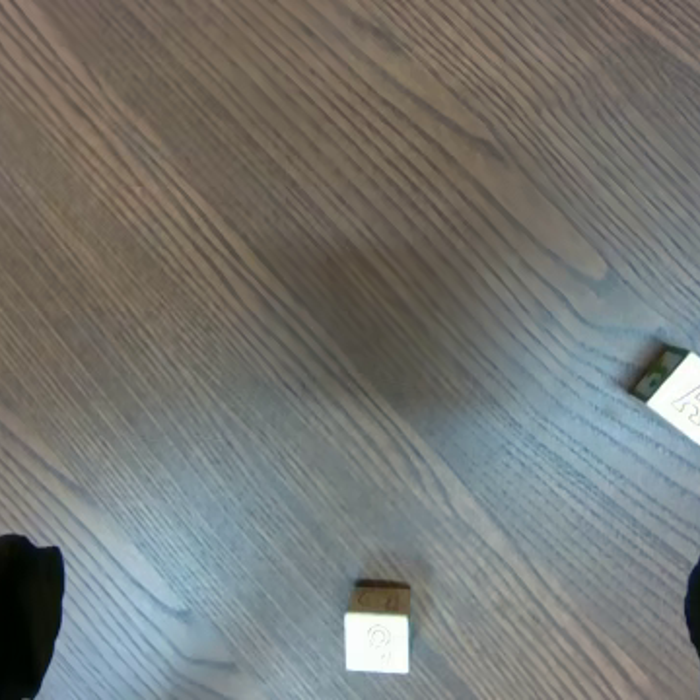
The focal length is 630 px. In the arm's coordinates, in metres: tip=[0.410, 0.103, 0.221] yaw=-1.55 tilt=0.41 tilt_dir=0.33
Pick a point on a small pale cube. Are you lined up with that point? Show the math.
Small pale cube: pixel (378, 627)
Going straight down, the gripper lands at: (405, 389)
Offset right in the picture ≈ -0.009 m
Offset up in the picture ≈ -0.112 m
Picture right, in the arm's axes = (cos(yaw), sin(yaw)) = (cos(-1.55), sin(-1.55)) = (0.021, -1.000)
Picture up, in the arm's axes = (-sin(yaw), cos(yaw)) = (1.000, 0.021)
Move = offset right * picture right + offset up * picture up = -0.009 * (0.021, -1.000) + (-0.112) * (1.000, 0.021) = (-0.112, 0.007) m
Target = tip + move = (0.410, 0.103) + (-0.112, 0.007) = (0.298, 0.110) m
Distance to move = sqrt((-0.112)^2 + 0.007^2) = 0.112 m
Lined up (within 0.02 m)? 0.112 >= 0.02, so no
